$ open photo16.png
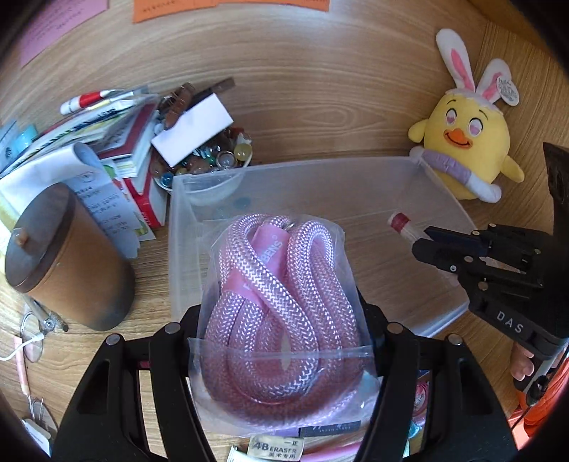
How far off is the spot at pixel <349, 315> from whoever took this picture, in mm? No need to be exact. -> 80
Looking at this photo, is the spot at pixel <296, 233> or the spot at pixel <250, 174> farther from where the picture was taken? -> spot at pixel <250, 174>
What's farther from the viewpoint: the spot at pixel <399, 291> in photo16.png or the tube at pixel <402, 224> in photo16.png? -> spot at pixel <399, 291> in photo16.png
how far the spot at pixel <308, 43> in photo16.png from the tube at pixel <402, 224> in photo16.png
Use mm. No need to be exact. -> 218
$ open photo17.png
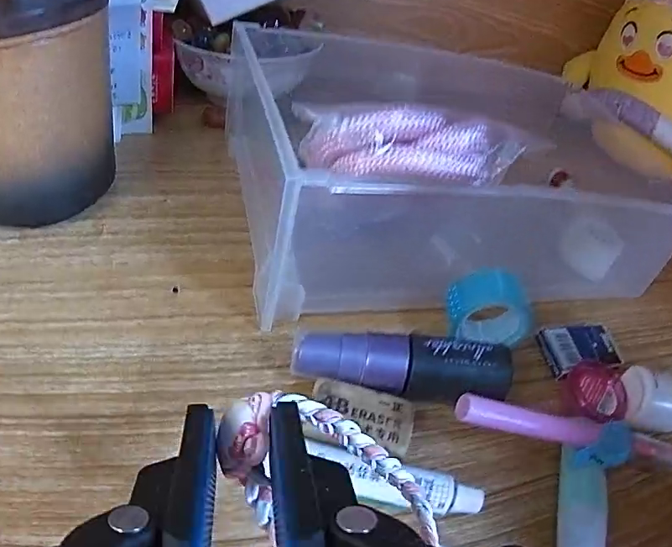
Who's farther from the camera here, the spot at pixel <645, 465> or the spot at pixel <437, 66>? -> spot at pixel <437, 66>
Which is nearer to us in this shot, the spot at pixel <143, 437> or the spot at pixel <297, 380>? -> spot at pixel <143, 437>
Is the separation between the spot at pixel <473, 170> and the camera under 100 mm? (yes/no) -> no
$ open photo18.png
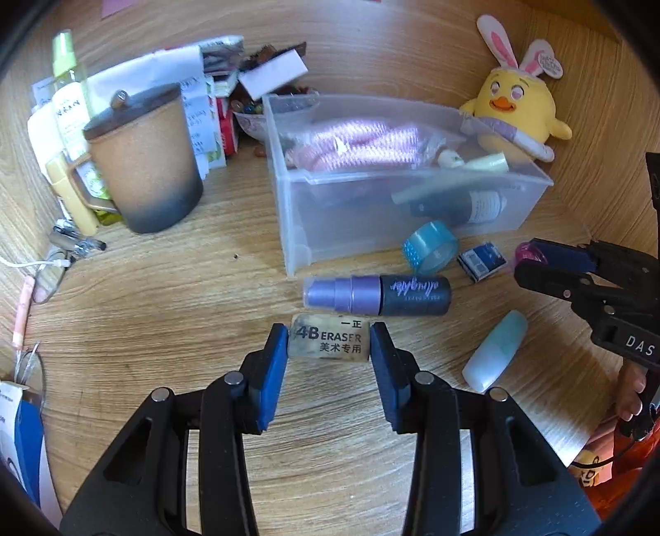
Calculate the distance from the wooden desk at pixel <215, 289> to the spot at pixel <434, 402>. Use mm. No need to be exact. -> 147
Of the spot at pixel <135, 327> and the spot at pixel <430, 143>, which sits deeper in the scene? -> spot at pixel <135, 327>
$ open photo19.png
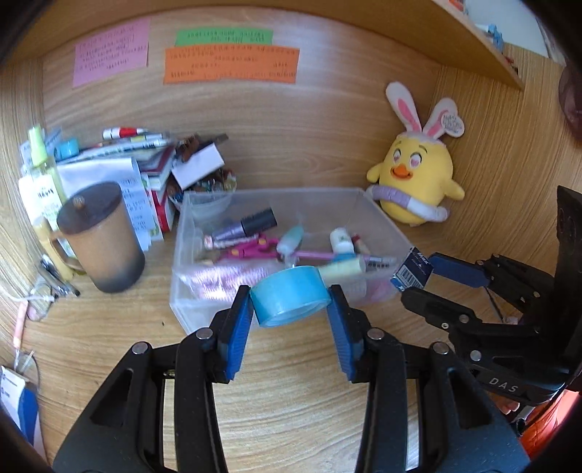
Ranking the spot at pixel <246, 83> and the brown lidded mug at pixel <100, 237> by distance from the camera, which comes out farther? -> spot at pixel <246, 83>
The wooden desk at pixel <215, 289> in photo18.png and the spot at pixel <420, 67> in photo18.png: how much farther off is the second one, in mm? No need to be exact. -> 133
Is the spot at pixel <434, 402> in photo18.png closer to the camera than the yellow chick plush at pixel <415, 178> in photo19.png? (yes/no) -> yes
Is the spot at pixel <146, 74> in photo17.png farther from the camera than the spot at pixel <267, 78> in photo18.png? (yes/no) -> yes
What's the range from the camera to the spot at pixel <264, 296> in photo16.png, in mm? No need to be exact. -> 84
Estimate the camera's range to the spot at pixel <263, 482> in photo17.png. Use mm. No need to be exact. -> 118
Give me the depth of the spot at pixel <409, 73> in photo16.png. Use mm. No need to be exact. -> 222
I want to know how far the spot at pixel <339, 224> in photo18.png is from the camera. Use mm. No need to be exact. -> 148
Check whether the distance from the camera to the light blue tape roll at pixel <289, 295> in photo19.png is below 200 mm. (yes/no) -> yes
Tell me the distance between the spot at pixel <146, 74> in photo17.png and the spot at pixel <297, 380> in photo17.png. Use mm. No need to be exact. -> 206
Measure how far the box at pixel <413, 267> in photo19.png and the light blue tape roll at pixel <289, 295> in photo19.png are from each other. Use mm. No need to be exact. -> 110
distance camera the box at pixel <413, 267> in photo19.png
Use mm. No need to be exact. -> 152
